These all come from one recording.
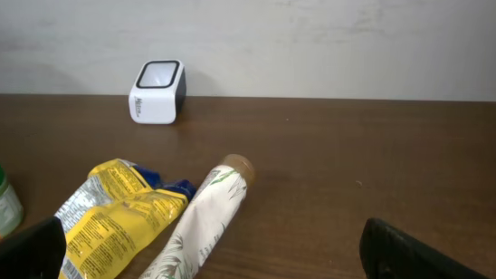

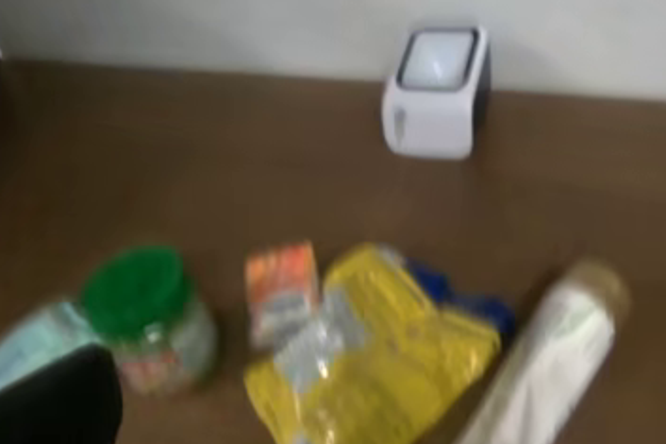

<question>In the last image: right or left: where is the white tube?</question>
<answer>right</answer>
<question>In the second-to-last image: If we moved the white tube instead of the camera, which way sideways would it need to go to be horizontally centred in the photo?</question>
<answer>right</answer>
